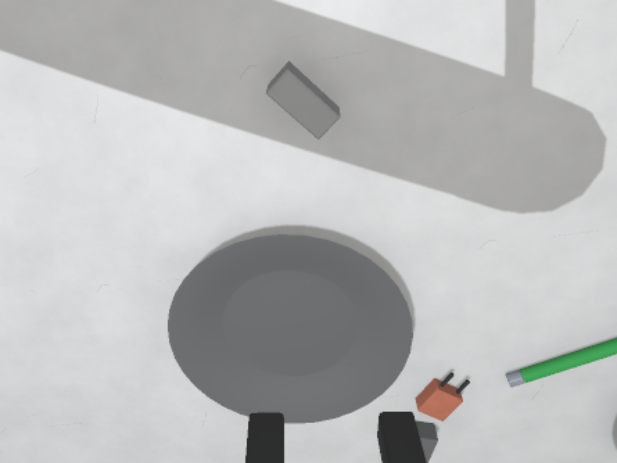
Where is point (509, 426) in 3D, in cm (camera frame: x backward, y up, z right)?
(-59.8, -20.6, 21.3)

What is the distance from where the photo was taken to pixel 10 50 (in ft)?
1.338

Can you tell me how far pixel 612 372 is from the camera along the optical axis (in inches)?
21.93

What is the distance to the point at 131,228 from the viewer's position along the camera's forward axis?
48.2cm

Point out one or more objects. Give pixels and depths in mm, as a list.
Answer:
- block (302, 100): 398 mm
- plate (290, 327): 530 mm
- plug (440, 398): 553 mm
- marker (576, 359): 533 mm

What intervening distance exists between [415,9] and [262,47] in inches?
4.29

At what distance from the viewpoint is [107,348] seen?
1.809ft

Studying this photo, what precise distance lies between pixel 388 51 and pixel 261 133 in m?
0.112

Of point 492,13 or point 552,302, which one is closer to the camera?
point 492,13

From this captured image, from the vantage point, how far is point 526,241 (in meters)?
0.484

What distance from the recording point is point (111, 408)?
0.594 metres

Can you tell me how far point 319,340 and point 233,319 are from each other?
0.085 meters

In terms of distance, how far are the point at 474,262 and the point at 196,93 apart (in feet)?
0.899

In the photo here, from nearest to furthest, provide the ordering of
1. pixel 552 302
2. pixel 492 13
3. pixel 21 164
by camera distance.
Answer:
pixel 492 13, pixel 21 164, pixel 552 302

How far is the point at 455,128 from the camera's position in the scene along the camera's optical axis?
43.4cm

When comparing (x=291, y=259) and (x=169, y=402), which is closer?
(x=291, y=259)

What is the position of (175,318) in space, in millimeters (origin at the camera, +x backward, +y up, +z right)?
(-504, -78, -120)

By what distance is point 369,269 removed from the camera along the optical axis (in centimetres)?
47.6
